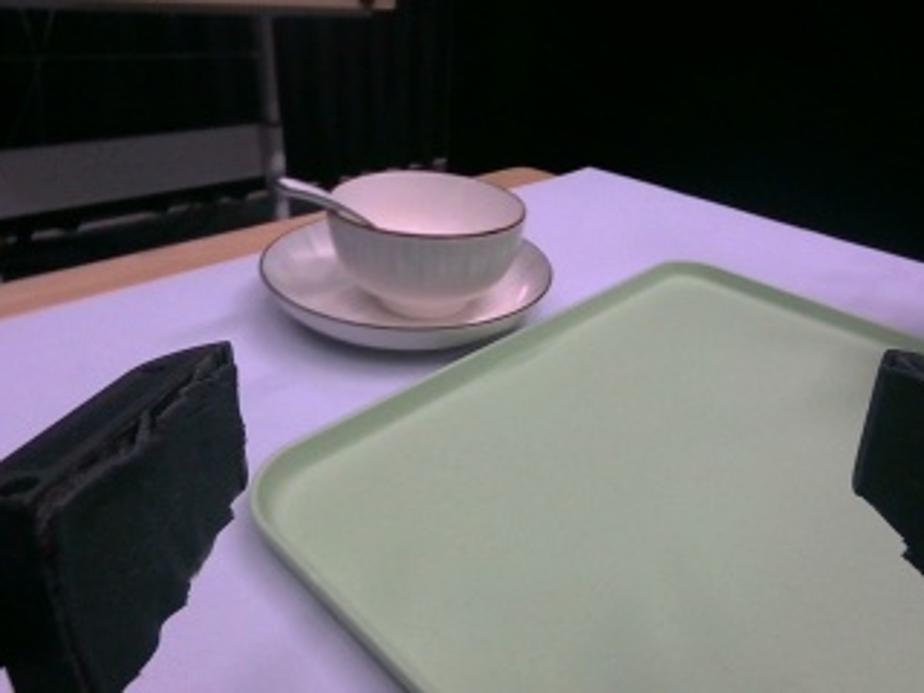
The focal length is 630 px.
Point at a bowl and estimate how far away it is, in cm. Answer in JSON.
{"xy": [434, 255], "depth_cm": 32.9}
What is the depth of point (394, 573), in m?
0.23
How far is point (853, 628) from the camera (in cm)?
22.1
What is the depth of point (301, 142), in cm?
236.3
